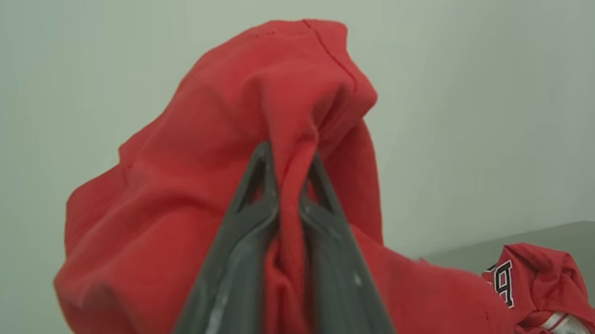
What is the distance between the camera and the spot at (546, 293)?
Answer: 541 mm
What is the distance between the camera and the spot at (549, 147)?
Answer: 1020 mm
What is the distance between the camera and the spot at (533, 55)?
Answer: 871 mm
